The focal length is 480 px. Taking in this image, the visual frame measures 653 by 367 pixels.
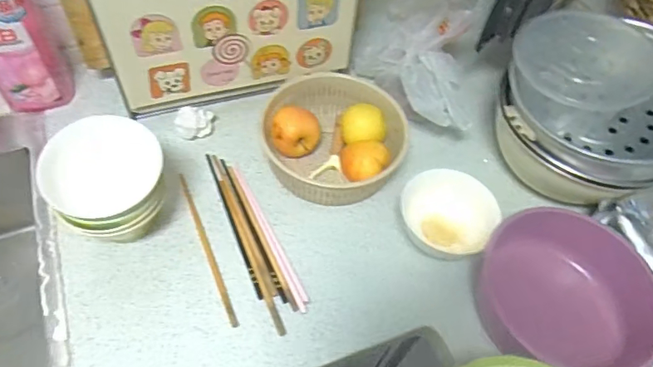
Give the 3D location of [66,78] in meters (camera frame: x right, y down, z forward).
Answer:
(-0.403, -0.163, 0.742)

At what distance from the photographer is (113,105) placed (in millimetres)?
790

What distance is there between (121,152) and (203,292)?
0.640 feet

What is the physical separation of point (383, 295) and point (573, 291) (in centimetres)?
25.5

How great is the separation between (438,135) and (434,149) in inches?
1.24

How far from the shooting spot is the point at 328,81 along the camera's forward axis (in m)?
0.725

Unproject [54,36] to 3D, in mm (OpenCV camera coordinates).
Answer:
(-393, -213, 690)

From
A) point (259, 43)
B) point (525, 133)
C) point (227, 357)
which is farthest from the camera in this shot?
point (259, 43)

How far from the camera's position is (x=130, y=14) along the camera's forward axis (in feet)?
1.905

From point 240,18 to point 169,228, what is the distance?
0.296 meters

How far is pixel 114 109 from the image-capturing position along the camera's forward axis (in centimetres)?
79.0

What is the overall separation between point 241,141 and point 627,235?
548 millimetres

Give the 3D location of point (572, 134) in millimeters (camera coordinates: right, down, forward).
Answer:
(332, -66, 645)

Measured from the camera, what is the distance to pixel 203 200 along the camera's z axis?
66.3 centimetres

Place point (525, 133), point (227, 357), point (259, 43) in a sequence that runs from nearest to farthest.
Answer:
point (227, 357) < point (525, 133) < point (259, 43)

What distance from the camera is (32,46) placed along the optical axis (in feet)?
2.125

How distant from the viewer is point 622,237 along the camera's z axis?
1.987 feet

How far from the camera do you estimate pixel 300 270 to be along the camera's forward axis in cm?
61.6

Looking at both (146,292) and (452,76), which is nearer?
(146,292)

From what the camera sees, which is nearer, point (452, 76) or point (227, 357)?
point (227, 357)

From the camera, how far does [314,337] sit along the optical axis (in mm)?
574

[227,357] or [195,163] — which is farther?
[195,163]

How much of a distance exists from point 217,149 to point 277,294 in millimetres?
253
